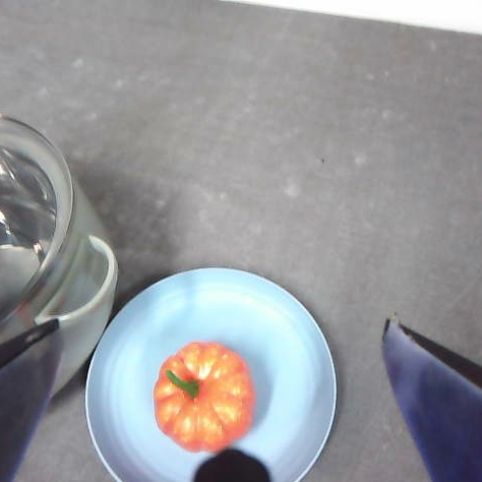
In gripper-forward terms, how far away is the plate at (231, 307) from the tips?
10.1in

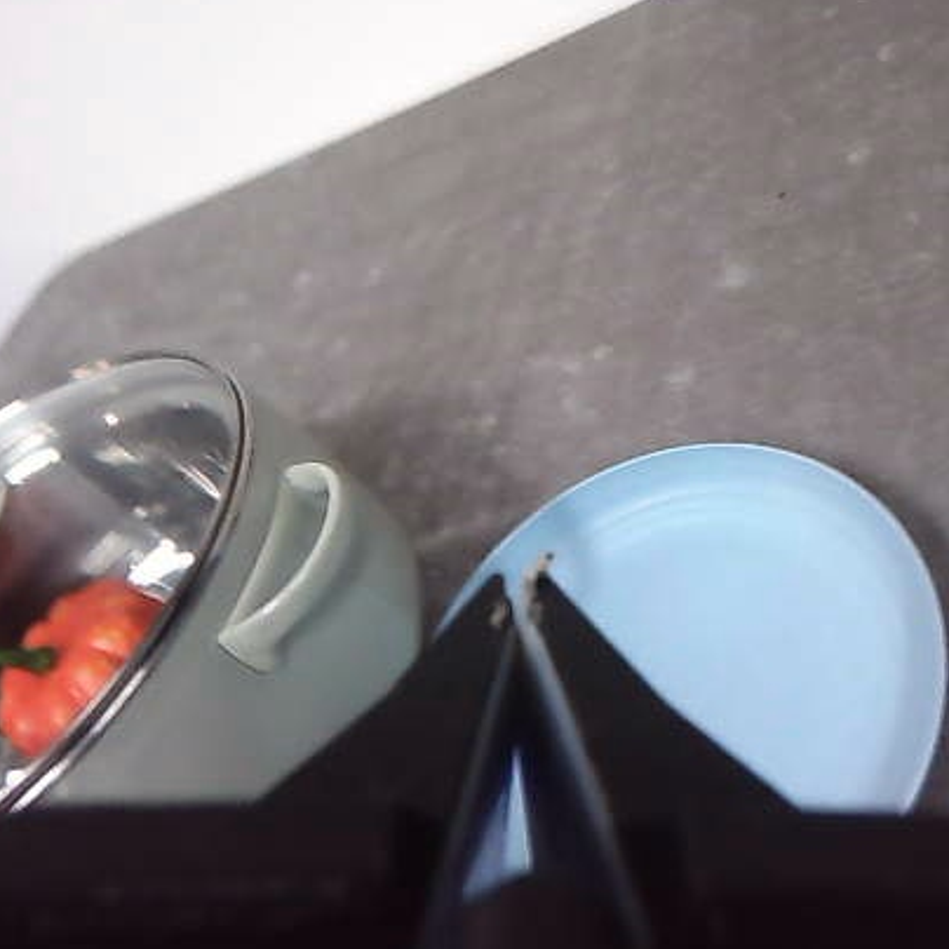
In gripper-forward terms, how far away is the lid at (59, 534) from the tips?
12.9in

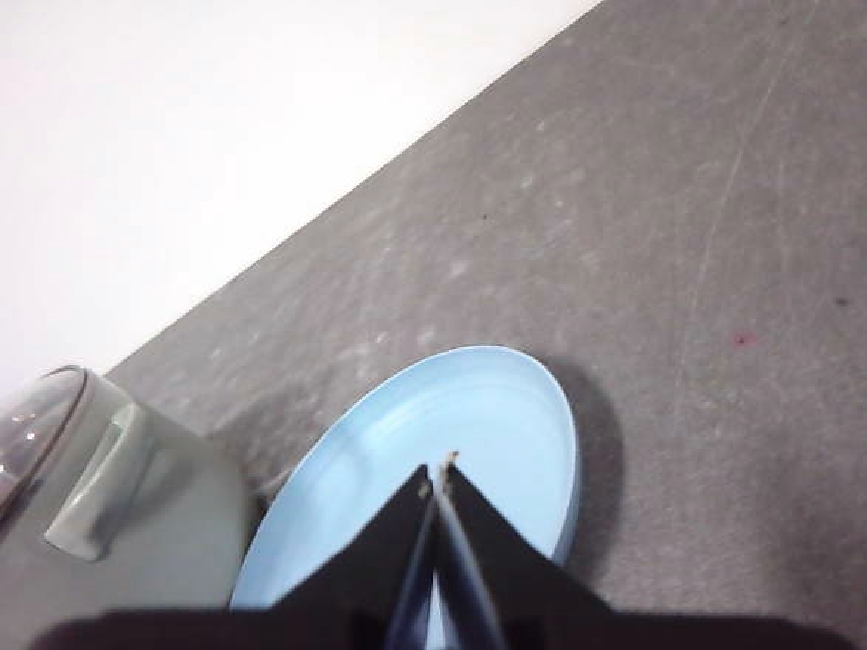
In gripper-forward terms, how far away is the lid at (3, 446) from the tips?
10.6in

